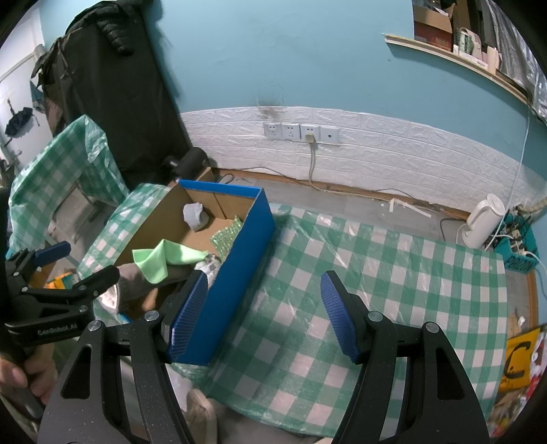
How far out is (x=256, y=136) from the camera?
954mm

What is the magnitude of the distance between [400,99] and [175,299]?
84.0 cm

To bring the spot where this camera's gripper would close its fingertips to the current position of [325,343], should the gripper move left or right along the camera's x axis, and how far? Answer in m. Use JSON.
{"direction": "right", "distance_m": 0.097}

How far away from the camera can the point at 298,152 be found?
93.1 cm

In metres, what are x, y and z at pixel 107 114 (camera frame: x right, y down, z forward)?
(-0.671, -0.458, 0.633)

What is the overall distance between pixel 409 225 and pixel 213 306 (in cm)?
89.9

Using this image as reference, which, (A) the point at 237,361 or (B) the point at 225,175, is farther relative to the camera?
(B) the point at 225,175

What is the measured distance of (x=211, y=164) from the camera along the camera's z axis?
1.231 metres

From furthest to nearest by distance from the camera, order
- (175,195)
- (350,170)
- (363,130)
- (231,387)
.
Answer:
1. (350,170)
2. (363,130)
3. (175,195)
4. (231,387)

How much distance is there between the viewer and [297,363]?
27.3cm

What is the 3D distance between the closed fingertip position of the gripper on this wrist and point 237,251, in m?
0.181

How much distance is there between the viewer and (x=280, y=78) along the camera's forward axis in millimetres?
682

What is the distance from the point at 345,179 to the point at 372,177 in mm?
131

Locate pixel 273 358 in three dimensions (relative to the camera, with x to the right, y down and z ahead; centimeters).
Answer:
(1.4, 21.5, 28.1)

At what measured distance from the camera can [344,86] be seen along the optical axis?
609mm

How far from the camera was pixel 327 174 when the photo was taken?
0.959 m

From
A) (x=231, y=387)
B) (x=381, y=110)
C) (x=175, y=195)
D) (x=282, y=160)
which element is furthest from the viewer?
(x=282, y=160)

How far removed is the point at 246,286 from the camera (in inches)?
14.07

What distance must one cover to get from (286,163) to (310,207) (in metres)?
0.248

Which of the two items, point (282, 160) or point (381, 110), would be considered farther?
point (282, 160)

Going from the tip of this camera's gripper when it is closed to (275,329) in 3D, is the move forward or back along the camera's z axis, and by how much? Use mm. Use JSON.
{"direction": "forward", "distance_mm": 183}

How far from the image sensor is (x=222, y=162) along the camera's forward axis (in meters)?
1.179

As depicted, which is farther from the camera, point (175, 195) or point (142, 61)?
point (142, 61)

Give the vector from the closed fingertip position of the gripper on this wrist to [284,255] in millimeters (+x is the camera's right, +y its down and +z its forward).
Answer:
(36, 28, 259)

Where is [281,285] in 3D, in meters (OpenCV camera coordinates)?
(0.030, 0.111, 0.356)

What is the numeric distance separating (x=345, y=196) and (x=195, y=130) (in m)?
0.874

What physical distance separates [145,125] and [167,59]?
0.363m
